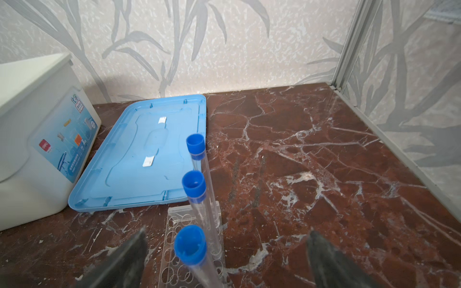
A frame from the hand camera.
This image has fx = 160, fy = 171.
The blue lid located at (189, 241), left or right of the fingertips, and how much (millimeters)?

18 mm to the left

